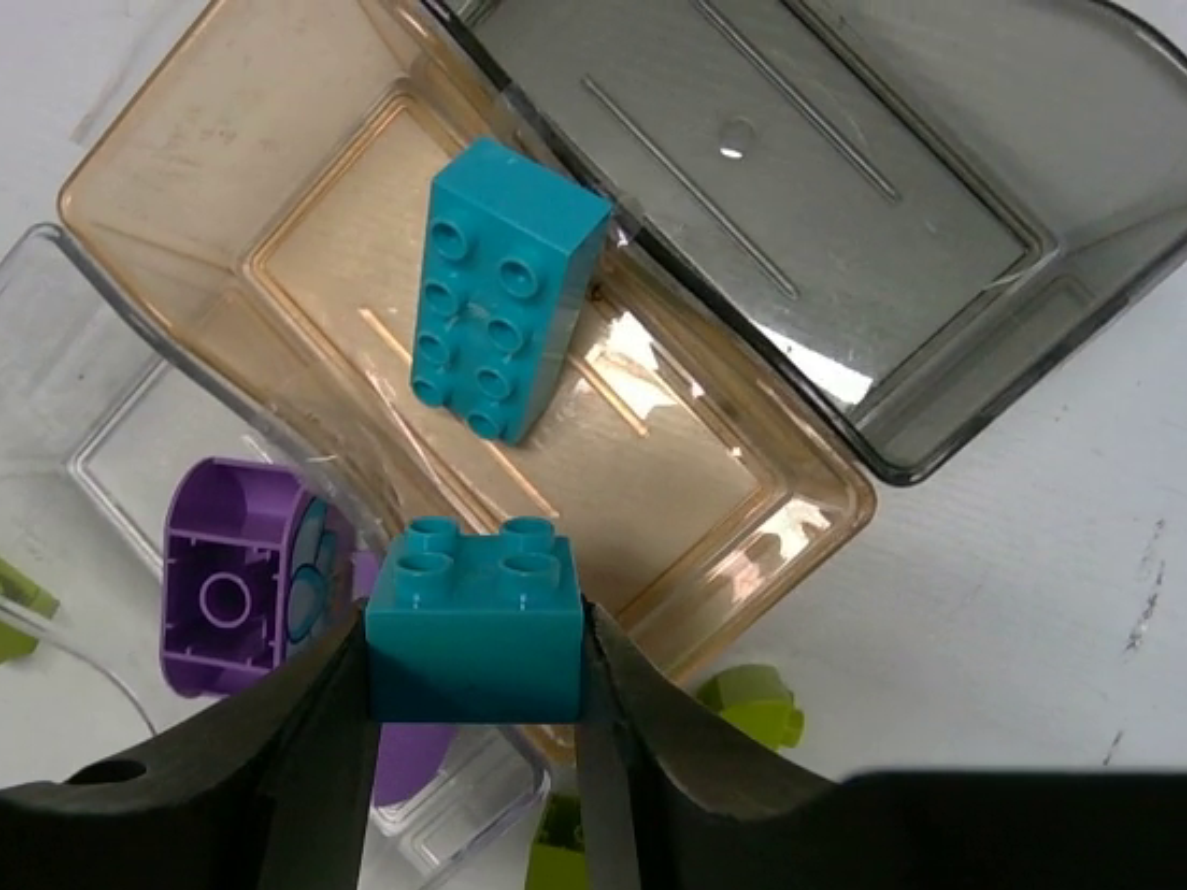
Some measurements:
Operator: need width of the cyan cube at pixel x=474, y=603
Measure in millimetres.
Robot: about 33 mm
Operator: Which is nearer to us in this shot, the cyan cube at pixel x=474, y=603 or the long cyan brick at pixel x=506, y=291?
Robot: the cyan cube
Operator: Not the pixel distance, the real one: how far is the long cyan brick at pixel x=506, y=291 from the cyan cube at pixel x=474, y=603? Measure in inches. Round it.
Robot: about 3 in
